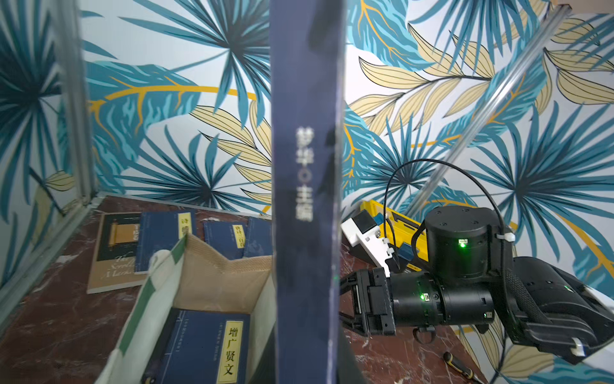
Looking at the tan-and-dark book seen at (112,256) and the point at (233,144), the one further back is the point at (233,144).
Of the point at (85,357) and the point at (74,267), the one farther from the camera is the point at (74,267).
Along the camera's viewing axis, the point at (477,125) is 0.841 m out.
